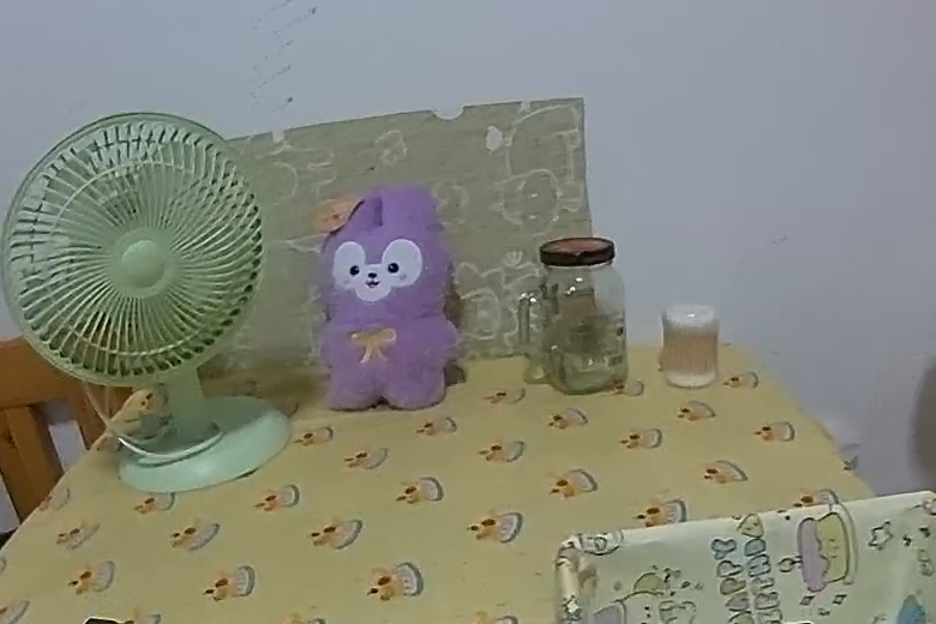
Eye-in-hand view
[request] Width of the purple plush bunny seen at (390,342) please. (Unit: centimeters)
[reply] Around 12.3cm
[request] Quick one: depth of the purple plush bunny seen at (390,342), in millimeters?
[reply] Around 701mm
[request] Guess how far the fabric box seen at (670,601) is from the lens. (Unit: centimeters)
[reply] Around 32.6cm
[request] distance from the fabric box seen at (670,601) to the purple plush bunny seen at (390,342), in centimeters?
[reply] Around 43.6cm
